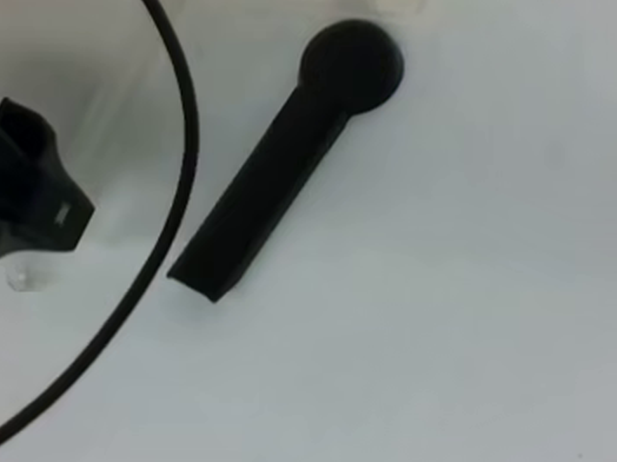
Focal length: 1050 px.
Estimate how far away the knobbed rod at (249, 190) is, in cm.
44.5
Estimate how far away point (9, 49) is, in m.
0.495
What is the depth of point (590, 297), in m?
0.392
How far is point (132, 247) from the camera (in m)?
0.439
